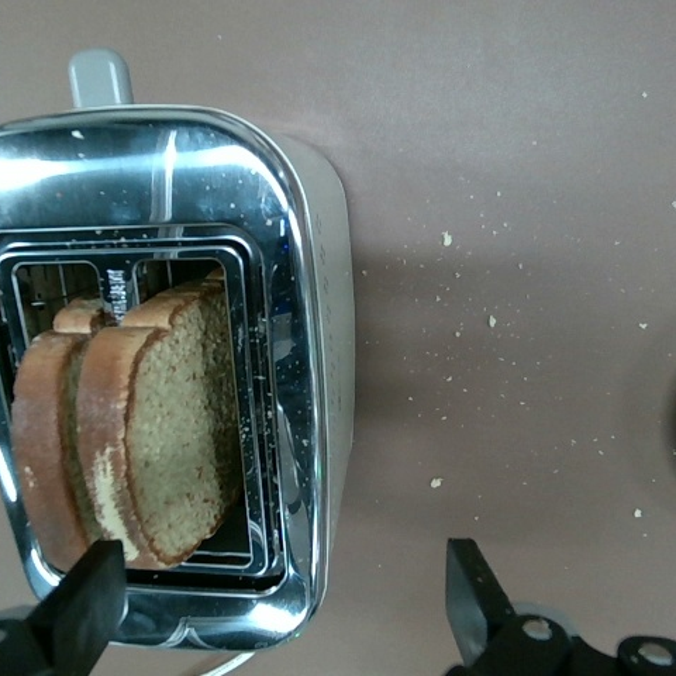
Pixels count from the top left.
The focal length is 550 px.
Q1. Should the toaster go left or right if it is to be horizontally centred in this photo?
A1. right

Q2. Regarding the picture, is the toaster down or up from the bread slice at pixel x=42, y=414?
A2. up

Q3. Keeping the bread slice fixed, does the gripper need to slide rightward to come in line with it?
A3. no

